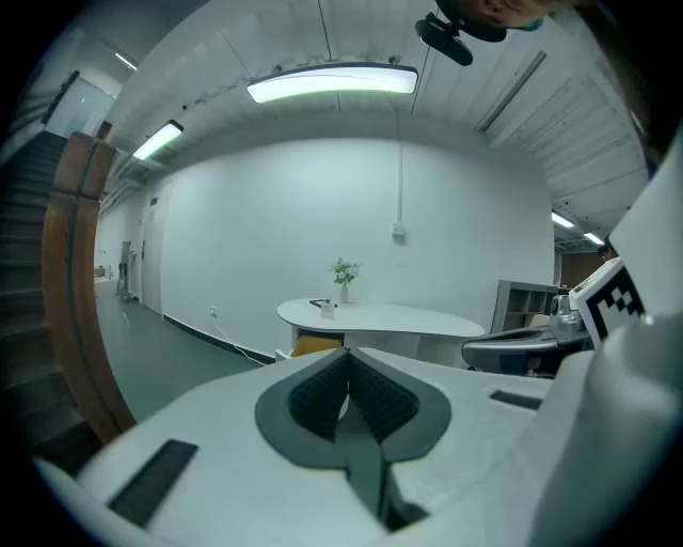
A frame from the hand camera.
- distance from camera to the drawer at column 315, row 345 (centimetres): 79.9
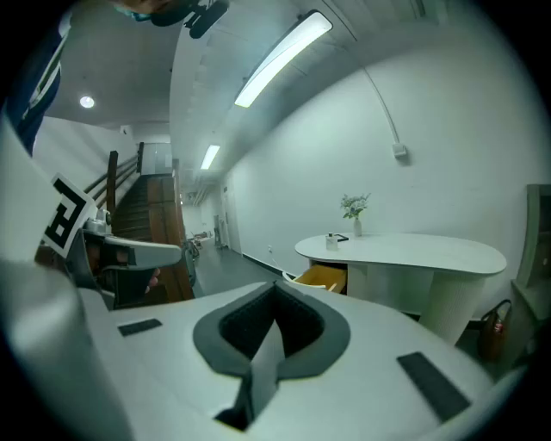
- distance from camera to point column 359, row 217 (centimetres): 96.8
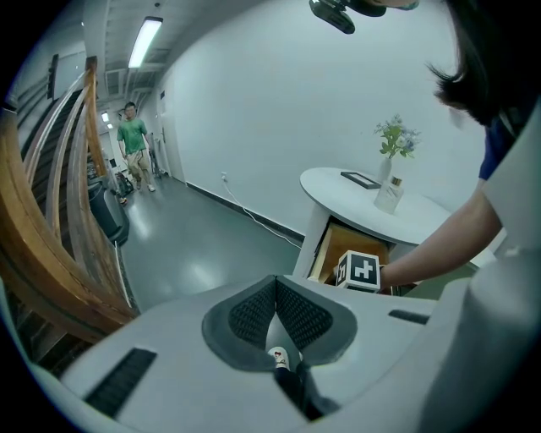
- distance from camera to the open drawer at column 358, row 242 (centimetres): 39.4
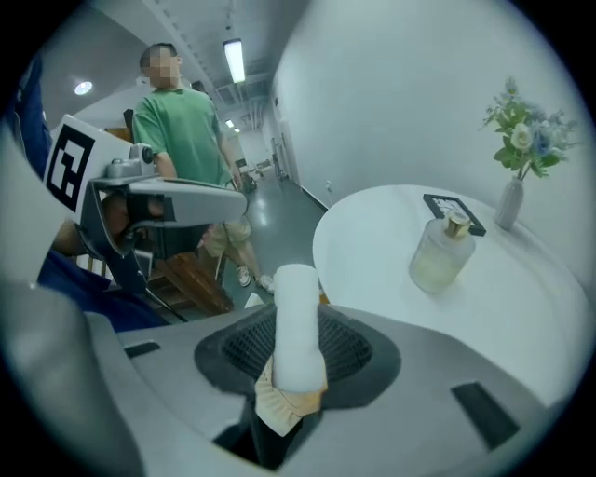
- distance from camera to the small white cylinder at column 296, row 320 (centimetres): 9.2
